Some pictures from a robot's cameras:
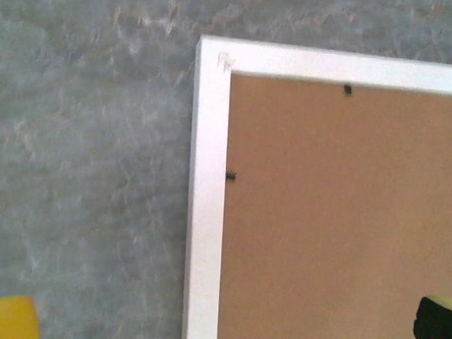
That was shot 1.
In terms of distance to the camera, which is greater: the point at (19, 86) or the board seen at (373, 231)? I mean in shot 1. The board seen at (373, 231).
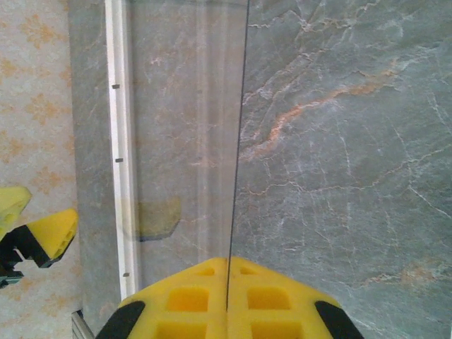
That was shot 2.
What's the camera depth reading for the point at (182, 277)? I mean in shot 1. About 9.7 inches.
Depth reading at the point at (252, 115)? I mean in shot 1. About 9.4 inches.
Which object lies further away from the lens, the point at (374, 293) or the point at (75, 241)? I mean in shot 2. The point at (75, 241).
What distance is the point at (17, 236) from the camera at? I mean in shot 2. About 13.4 inches.
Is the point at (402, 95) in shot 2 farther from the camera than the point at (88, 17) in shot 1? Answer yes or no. No.
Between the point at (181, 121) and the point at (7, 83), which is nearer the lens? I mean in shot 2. The point at (181, 121).
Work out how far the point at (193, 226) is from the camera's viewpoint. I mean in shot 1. About 9.2 inches.
